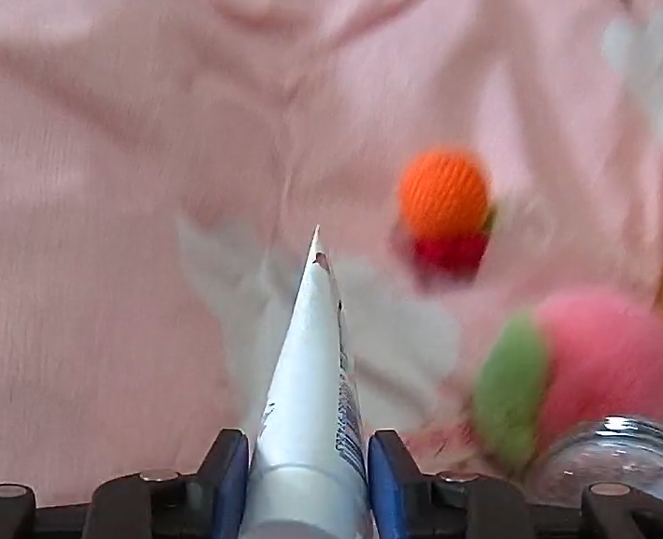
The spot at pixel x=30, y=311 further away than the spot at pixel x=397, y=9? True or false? false
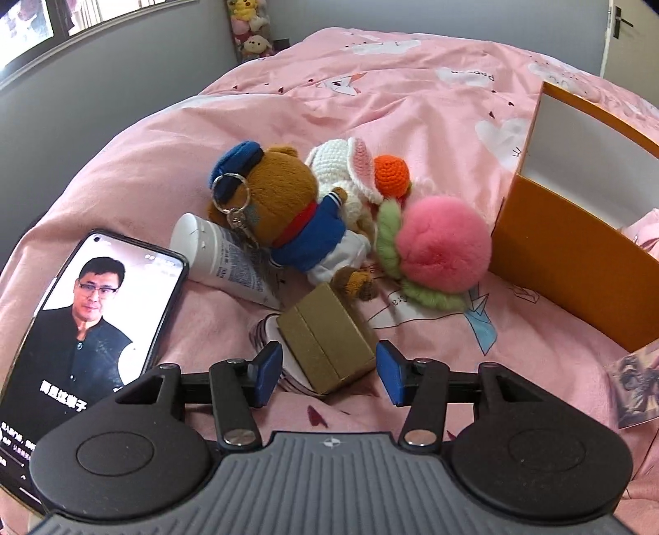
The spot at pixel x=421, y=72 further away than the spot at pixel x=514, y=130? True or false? true
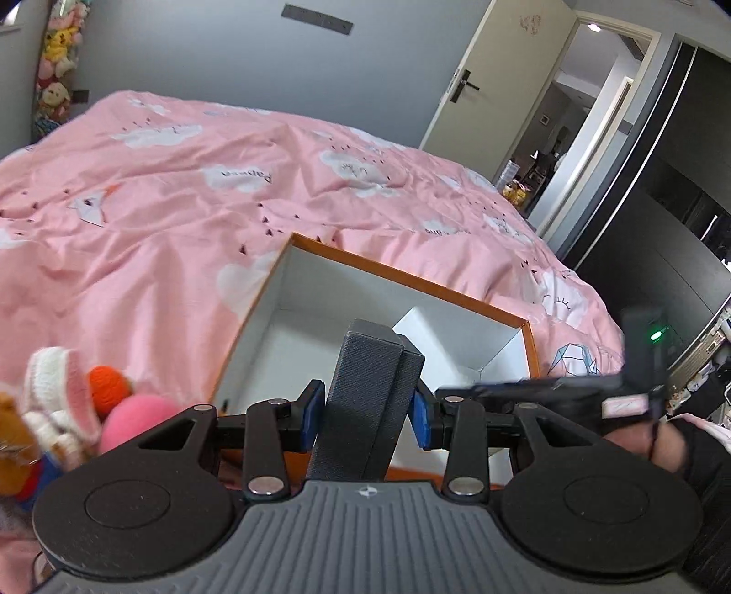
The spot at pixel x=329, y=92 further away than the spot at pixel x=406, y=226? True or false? true
